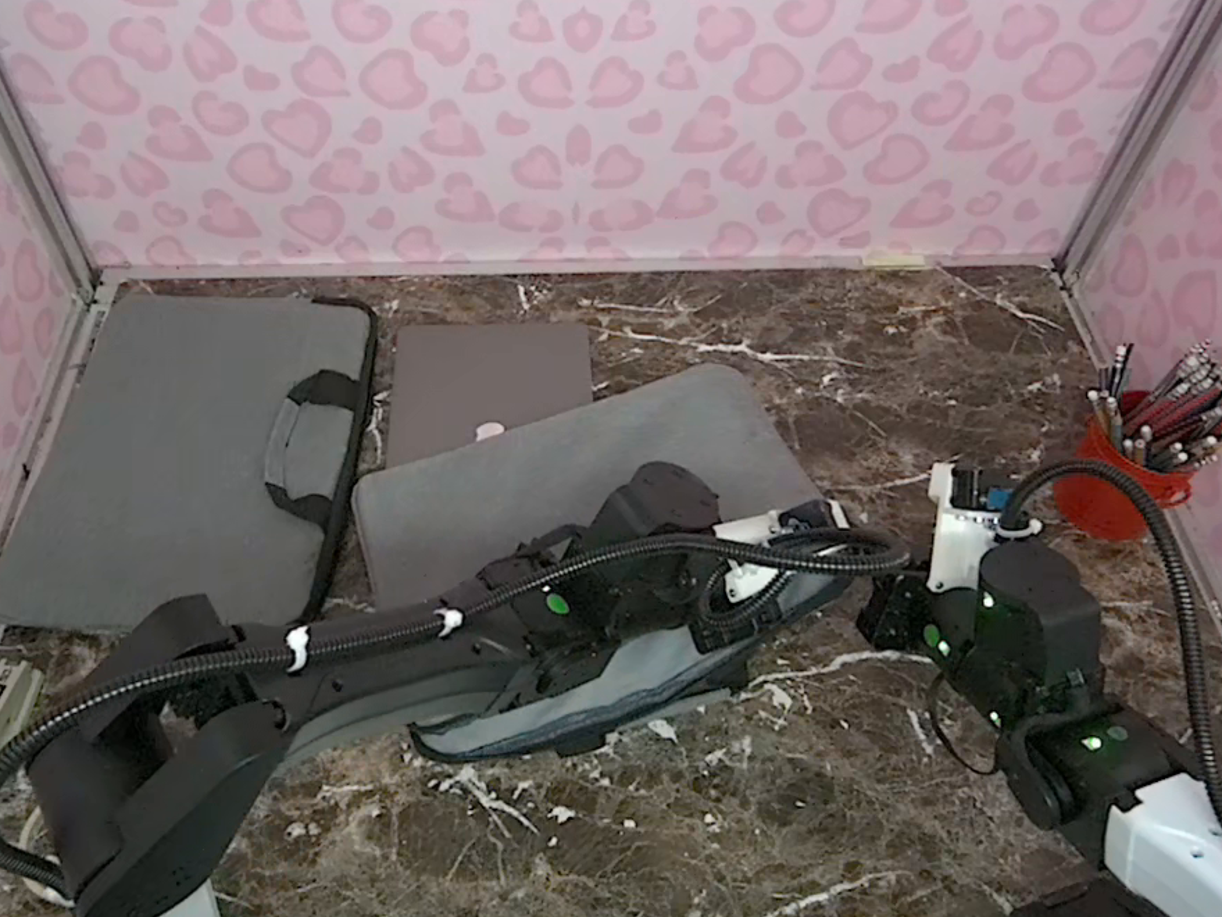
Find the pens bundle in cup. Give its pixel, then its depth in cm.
(1171, 420), 92.2 cm
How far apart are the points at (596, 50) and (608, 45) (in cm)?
1.4
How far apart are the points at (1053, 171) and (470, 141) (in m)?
0.660
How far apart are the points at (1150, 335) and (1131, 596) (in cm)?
33.5
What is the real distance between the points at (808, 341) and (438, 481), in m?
0.459
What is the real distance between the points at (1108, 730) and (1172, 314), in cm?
66.3
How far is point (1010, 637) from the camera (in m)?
0.638
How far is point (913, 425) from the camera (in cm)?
109.4
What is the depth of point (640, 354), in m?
1.154
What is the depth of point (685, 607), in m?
0.692
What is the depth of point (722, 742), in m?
0.880
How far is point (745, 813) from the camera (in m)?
0.844
